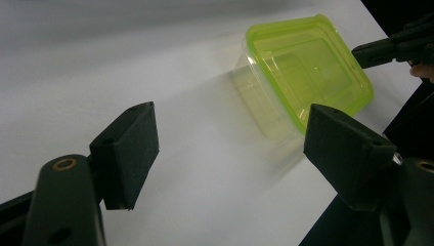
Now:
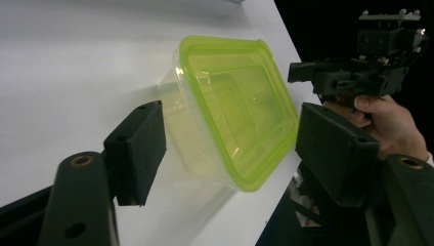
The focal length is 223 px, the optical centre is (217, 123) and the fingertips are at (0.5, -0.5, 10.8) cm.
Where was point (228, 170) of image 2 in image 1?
[301, 132]
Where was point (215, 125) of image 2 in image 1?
[284, 97]
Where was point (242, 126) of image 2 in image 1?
[309, 96]
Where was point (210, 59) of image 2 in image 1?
[273, 41]
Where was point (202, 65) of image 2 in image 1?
[266, 46]
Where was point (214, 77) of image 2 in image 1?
[279, 57]
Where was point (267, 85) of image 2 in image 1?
[331, 55]
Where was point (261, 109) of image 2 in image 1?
[326, 77]
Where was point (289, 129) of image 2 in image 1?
[358, 93]
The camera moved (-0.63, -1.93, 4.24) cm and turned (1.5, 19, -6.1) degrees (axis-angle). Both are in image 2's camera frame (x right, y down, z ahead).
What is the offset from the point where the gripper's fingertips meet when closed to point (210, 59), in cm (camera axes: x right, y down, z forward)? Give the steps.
In image 1: (273, 41)
Lens distortion: small
With the camera's turn undone = (273, 41) rotated by (-1.5, -19, 6.1) degrees = (206, 52)
Disparity in y = 52 − 59 = -7 px, too small to triangulate
Estimated depth ≈ 16.3 cm
Right of the camera = (x − centre x) × depth ÷ focal length = (210 − 217) × 16.3 ÷ 223 = -0.5 cm
Down from the camera = (y − centre y) × depth ÷ focal length = (59 − 123) × 16.3 ÷ 223 = -4.7 cm
From the fingertips = (right, down, depth) − fingertips = (-0.5, -4.7, 16.3) − (0.5, -0.5, 10.8) = (-1.0, -4.2, 5.5) cm
Between the fingers? no
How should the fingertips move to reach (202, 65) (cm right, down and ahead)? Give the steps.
In image 1: (266, 46)
Lens distortion: small
With the camera's turn undone = (266, 46) rotated by (-1.5, -19, 6.1) degrees = (199, 56)
Disparity in y = 56 − 65 = -9 px, too small to triangulate
Estimated depth ≈ 15.3 cm
Right of the camera = (x − centre x) × depth ÷ focal length = (202 − 217) × 15.3 ÷ 223 = -1.0 cm
Down from the camera = (y − centre y) × depth ÷ focal length = (65 − 123) × 15.3 ÷ 223 = -4.0 cm
From the fingertips = (right, down, depth) − fingertips = (-1.0, -4.0, 15.3) − (0.5, -0.5, 10.8) = (-1.5, -3.5, 4.5) cm
Between the fingers? no
